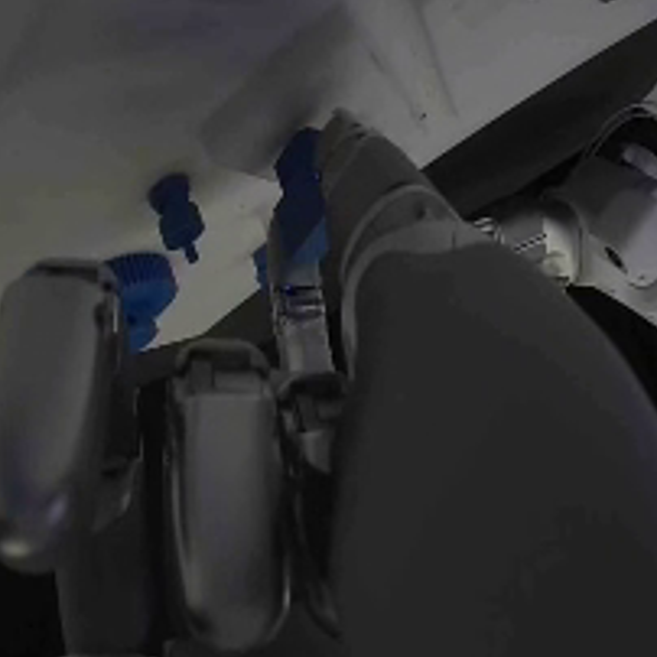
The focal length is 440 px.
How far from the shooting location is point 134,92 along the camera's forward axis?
0.093m

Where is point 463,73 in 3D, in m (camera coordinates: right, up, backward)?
(0.050, 0.079, -0.152)

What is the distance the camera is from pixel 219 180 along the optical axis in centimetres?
15.4

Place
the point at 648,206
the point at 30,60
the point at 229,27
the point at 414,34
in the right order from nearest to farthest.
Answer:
the point at 30,60, the point at 229,27, the point at 414,34, the point at 648,206

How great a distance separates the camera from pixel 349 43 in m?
0.105

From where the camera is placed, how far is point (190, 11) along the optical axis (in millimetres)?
81

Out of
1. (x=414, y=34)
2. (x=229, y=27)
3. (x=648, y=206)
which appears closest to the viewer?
(x=229, y=27)

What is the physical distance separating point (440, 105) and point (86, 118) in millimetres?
148

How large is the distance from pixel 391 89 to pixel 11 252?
0.418 ft

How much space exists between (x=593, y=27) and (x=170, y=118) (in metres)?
0.187

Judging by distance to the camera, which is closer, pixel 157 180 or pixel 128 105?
pixel 128 105

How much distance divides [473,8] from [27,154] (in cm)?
12.4

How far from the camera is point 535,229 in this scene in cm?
32.4

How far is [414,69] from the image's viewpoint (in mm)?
145

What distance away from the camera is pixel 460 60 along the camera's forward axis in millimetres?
141

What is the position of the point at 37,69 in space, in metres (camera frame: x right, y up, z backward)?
(-0.058, 0.040, -0.071)

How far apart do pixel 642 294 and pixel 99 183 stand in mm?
414

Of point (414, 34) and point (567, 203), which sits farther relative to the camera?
point (567, 203)

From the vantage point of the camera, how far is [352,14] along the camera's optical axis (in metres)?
0.104

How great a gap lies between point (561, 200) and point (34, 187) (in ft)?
1.185

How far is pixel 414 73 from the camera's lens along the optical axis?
0.481 feet

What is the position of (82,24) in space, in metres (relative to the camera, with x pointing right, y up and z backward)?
(-0.048, 0.045, -0.069)
